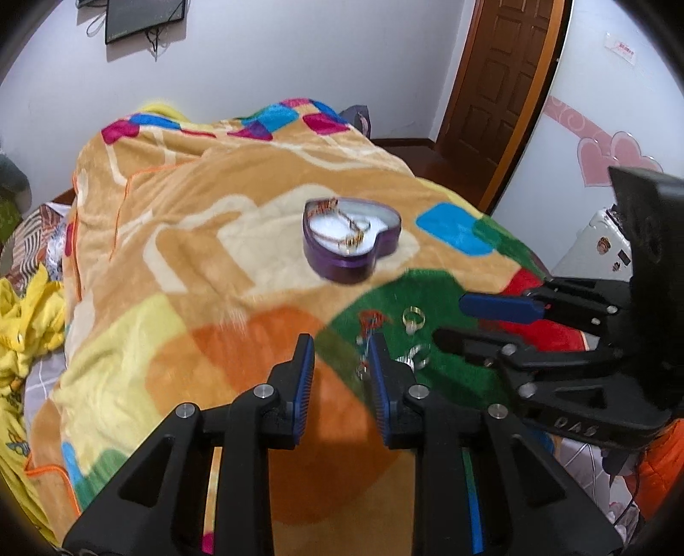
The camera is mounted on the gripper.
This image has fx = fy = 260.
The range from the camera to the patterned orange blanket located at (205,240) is 9.5in.
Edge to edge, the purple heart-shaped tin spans 3.7in.
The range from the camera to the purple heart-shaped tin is 9.6in.
